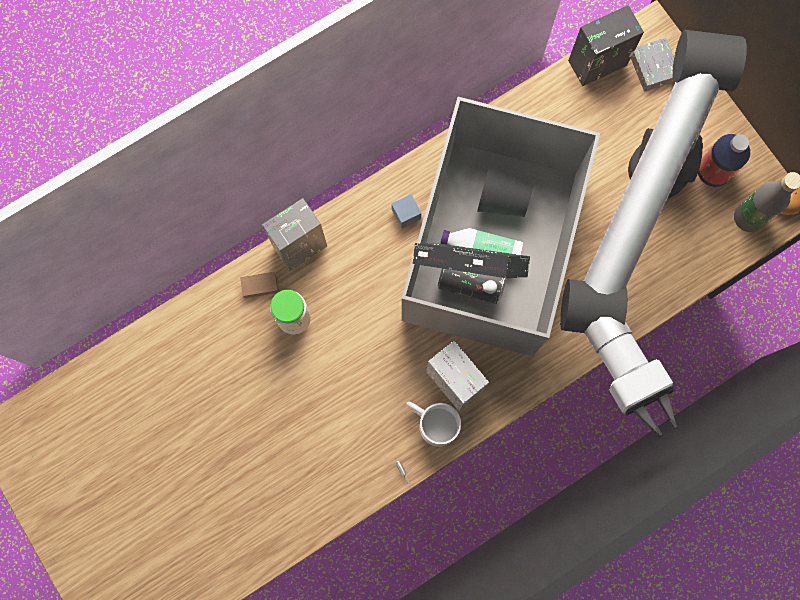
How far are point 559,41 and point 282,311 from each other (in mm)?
1451

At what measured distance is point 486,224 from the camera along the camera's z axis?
199.3 centimetres

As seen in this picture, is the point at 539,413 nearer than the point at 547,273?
No

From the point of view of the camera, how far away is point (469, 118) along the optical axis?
188.3 centimetres

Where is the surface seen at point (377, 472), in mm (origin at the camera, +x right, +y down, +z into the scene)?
(-42, 322, 1903)

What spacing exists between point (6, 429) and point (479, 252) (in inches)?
37.72

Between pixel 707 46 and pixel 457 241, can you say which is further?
pixel 457 241

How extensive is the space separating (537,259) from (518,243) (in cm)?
7.0

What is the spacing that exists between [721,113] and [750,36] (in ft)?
0.688

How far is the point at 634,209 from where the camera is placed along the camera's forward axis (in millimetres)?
1709

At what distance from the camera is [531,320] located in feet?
6.416

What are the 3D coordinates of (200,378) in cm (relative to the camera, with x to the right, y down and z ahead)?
(-37.9, 14.9, 193.8)

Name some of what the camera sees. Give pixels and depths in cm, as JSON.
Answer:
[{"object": "box", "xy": [471, 260], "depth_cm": 169.8}, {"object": "cup", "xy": [504, 194], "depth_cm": 192.0}]

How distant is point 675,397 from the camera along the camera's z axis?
268.6cm

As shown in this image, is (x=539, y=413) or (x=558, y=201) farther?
(x=539, y=413)

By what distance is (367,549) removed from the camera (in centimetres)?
261.1

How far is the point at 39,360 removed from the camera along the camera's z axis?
8.755 feet

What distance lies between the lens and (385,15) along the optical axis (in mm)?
2043
